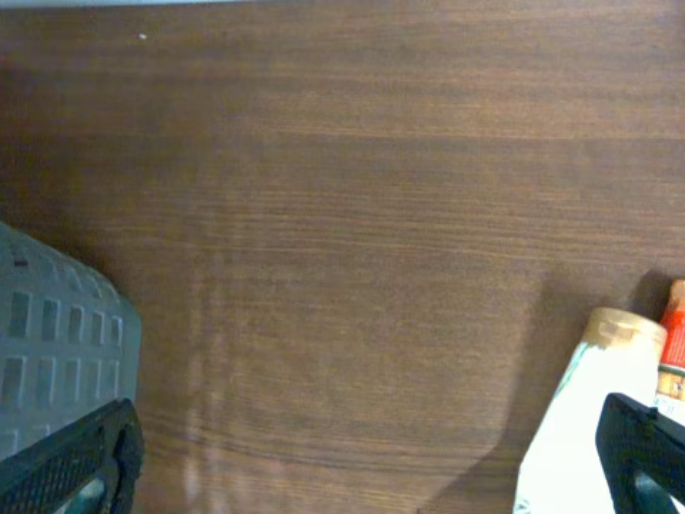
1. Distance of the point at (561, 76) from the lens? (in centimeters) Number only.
39.2
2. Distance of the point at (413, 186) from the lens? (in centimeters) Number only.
39.2
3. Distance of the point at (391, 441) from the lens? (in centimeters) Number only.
34.3
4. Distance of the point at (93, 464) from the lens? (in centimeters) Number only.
8.2
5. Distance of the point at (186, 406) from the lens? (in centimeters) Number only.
37.8
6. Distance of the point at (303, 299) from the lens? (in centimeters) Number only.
38.4
